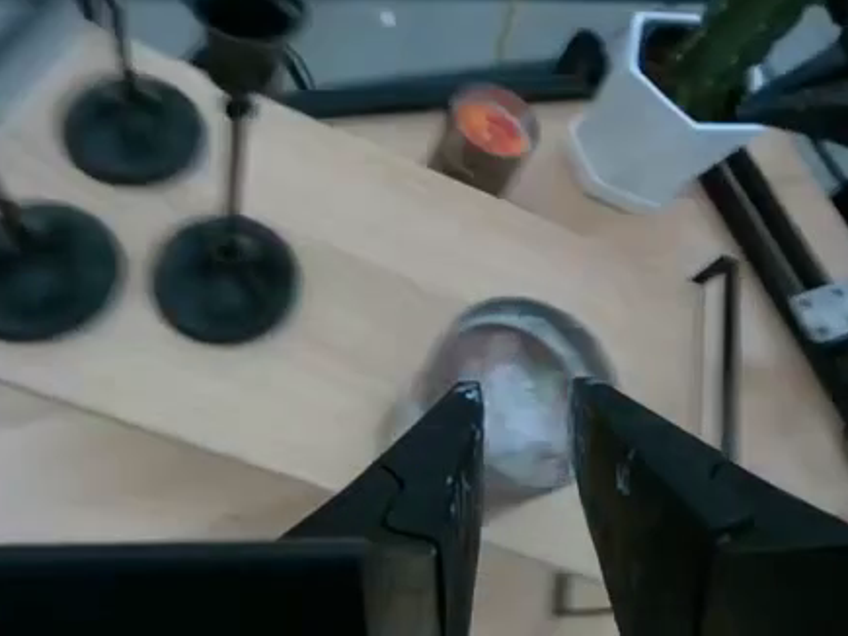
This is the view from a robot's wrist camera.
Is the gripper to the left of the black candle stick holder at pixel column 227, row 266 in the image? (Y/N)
N
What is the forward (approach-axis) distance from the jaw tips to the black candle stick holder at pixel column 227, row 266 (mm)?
~184 mm
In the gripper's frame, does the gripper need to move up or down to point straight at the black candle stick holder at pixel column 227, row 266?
down
